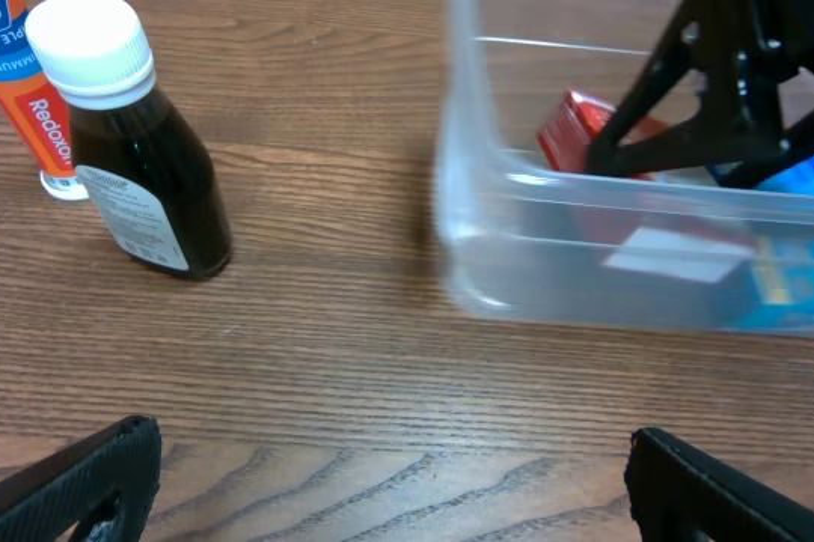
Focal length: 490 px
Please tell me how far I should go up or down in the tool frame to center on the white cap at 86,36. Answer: The TCP, moving up or down in the gripper's own frame to center on the white cap at 86,36, needs to go 0.072 meters up.
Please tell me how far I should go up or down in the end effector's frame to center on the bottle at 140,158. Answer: The TCP, moving up or down in the tool frame to center on the bottle at 140,158, needs to go 0.035 meters up.
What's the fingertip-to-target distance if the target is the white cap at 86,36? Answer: The fingertips are 0.137 meters from the white cap at 86,36.
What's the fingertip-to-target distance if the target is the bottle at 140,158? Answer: The fingertips are 0.129 meters from the bottle at 140,158.
